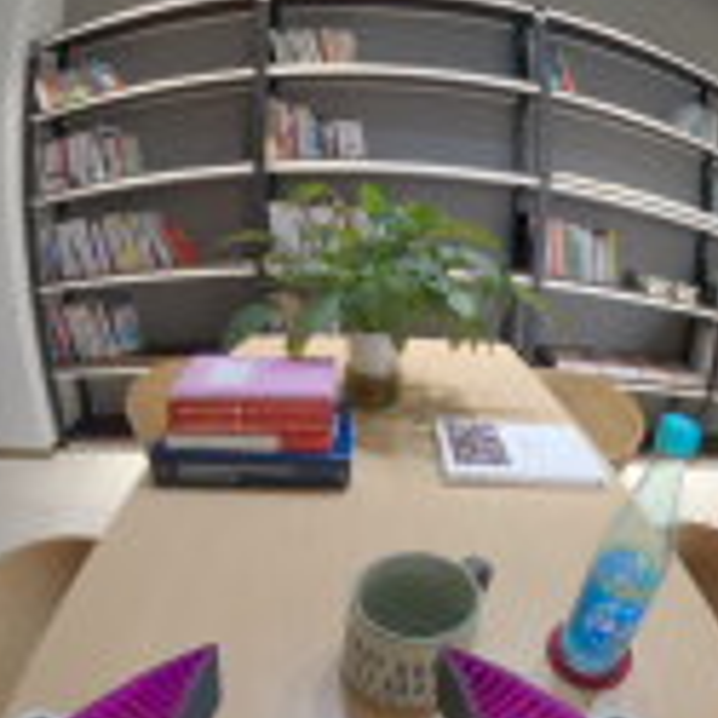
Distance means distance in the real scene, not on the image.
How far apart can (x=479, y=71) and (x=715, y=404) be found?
7.287 ft

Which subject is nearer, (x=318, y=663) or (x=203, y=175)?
(x=318, y=663)

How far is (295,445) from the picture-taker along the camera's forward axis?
1.972 feet

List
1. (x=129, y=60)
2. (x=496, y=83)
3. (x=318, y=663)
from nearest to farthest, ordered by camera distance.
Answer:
(x=318, y=663), (x=496, y=83), (x=129, y=60)

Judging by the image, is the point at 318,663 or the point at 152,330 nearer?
the point at 318,663

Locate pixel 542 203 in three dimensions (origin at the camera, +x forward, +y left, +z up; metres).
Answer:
(1.816, -0.715, 0.633)

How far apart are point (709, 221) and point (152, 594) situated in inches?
97.51

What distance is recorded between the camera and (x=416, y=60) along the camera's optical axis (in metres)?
1.930

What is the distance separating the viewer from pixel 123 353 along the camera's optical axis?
220.8cm

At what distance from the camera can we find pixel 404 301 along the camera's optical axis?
2.280 ft

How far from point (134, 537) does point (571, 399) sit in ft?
3.263

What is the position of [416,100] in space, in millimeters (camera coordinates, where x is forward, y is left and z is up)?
(1992, -265, 1156)

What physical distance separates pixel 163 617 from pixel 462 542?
320 mm

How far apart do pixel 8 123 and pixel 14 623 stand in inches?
83.75

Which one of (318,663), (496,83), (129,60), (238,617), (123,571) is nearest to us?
(318,663)

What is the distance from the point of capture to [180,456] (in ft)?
1.926

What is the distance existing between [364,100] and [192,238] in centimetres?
98.8

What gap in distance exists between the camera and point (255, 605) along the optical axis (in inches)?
16.23

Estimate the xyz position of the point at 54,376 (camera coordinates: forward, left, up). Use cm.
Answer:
(209.6, 144.6, -2.2)

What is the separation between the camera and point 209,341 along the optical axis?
2317 mm

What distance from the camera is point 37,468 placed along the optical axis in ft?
6.687

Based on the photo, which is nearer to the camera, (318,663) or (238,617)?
(318,663)

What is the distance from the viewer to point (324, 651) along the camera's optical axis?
1.195ft
